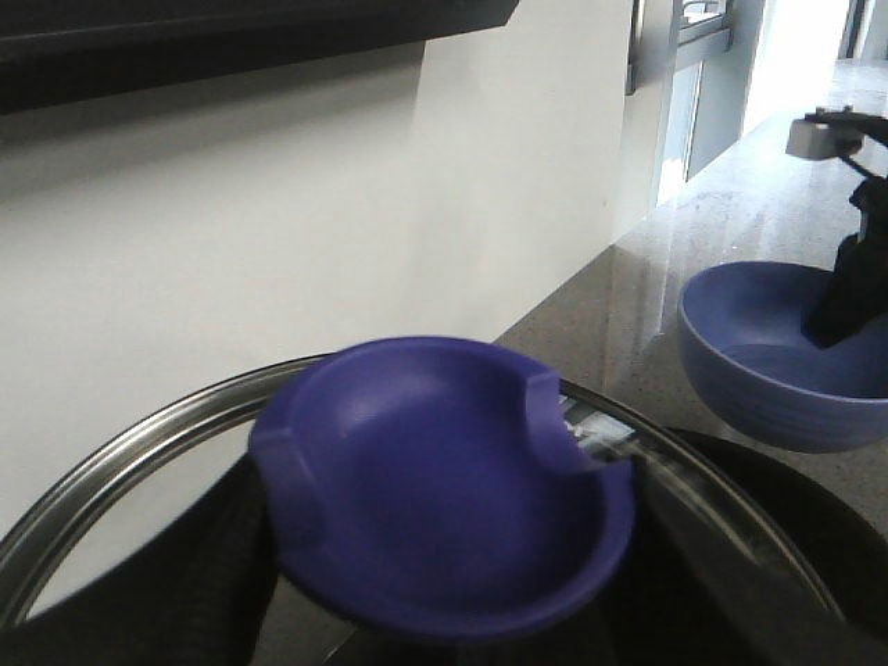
Forward gap along the tool axis between gripper tips and the lighter blue bowl at pixel (797, 396) (inches)?
=> It's 8.3 inches.
Does the end effector need a leftward or rightward shift to align with the lighter blue bowl at pixel (797, 396)?
=> Right, no doubt.
